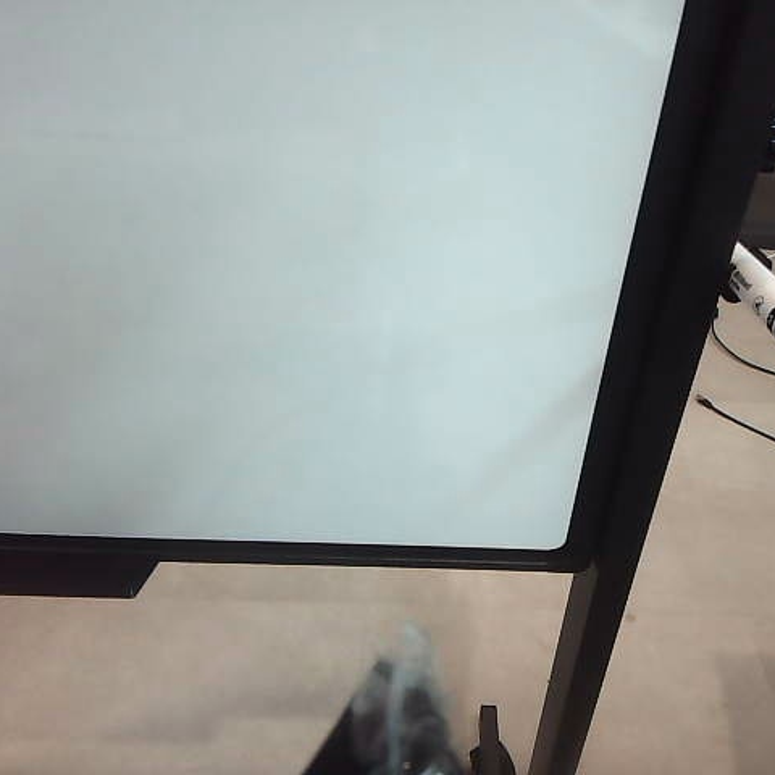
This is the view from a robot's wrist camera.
The lateral offset of the whiteboard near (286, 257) from the gripper fingertips is 6.7 cm to the left.
Counting only the direction the gripper points, the whiteboard is ahead of the jaw tips by 21.2 cm.
